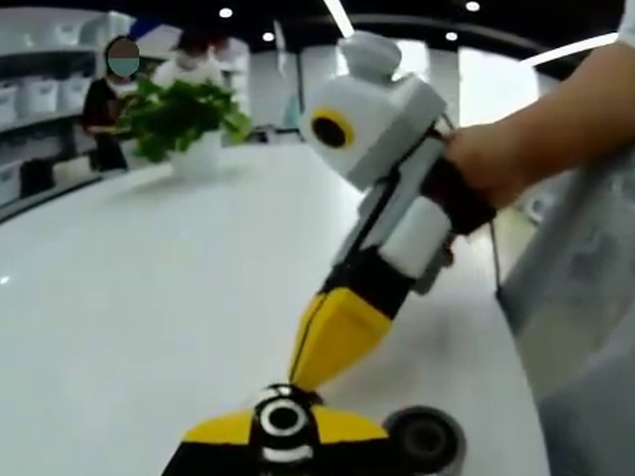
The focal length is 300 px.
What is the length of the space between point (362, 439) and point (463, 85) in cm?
543.0

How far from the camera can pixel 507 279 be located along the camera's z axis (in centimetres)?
24.8

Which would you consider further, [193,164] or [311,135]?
[193,164]

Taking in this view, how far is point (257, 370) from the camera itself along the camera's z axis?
0.536 feet

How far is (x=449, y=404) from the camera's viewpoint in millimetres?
139

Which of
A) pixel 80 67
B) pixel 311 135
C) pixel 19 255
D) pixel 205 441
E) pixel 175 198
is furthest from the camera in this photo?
pixel 80 67

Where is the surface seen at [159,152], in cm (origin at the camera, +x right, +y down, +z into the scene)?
(-39.5, -23.1, 68.2)

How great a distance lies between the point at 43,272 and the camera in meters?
0.270

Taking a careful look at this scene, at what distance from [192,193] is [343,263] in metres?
0.532

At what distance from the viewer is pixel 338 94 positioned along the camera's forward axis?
15.3 centimetres

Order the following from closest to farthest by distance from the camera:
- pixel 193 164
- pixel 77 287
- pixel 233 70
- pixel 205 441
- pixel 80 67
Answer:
1. pixel 205 441
2. pixel 77 287
3. pixel 193 164
4. pixel 80 67
5. pixel 233 70

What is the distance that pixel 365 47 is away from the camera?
14.5 cm

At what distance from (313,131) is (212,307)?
0.494ft

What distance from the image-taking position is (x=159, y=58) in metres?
2.426

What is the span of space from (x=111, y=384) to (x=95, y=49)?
256.8cm

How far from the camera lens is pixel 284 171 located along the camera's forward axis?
31.84 inches

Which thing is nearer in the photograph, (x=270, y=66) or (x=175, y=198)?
(x=175, y=198)

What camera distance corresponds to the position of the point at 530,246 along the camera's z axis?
9.19 inches

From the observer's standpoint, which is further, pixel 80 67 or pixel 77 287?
pixel 80 67

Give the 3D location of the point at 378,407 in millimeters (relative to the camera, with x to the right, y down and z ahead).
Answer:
(35, 88, 141)

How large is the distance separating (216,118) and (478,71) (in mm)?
5114

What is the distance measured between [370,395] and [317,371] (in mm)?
50

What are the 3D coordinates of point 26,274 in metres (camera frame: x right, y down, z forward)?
(-0.385, 0.036, 0.262)
